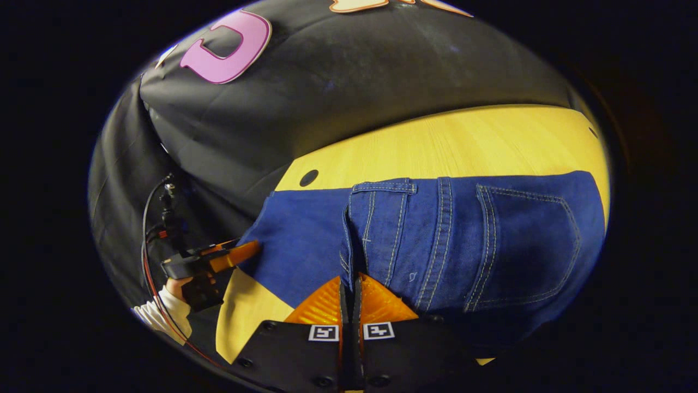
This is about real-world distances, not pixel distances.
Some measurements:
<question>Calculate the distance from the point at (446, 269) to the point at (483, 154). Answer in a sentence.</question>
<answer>The real-world distance between the point at (446, 269) and the point at (483, 154) is approximately 18.1 cm.</answer>
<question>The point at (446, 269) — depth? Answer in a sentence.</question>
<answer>The distance from the camera to the point at (446, 269) comes out to 10.6 cm.</answer>
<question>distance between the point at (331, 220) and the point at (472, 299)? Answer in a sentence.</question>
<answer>As the crow flies, the point at (331, 220) to the point at (472, 299) is 18.1 cm.</answer>
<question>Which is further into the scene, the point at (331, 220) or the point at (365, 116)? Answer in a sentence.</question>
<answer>Of the point at (331, 220) and the point at (365, 116), the more distant from the viewpoint is the point at (365, 116).</answer>
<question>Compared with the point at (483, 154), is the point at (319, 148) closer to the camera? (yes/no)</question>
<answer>no</answer>
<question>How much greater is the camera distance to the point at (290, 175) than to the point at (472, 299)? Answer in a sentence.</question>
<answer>The depth gap between the point at (472, 299) and the farther point at (290, 175) is 32.9 cm.</answer>
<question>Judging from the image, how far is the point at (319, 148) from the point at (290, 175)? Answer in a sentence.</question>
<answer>The distance of the point at (319, 148) from the point at (290, 175) is about 10.5 cm.</answer>
